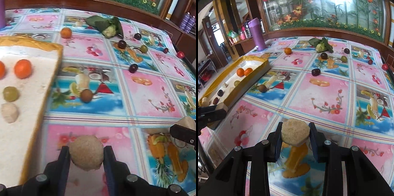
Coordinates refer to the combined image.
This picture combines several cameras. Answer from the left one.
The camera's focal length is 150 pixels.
- For my depth test, please say which of the round tan fruit near <86, 155> and the green fruit near <143, 48> is the farther object.
- The green fruit.
- What distance is the beige chunk near <188, 123> from the camera at? (Unit: centimetres) Roughly is fine. Spell it out.
- Sixteen centimetres.
- how far the brown fruit near <86, 95> from the beige chunk near <188, 123>
(Unit: centimetres) Roughly is fine. Spell it out.
- Sixteen centimetres.
- Not the length, the width: how wide is the round tan fruit near <86, 155>? (Unit: centimetres) Roughly is fine. Spell it out.
- Three centimetres.
- Which has the larger depth value, the red fruit near <180, 54> or the leafy vegetable near <107, 24>?
- The red fruit.
- How far is the round tan fruit near <86, 155> to the green fruit near <143, 48>? (Unit: centimetres) Roughly is fine. Spell it out.
- Forty centimetres.
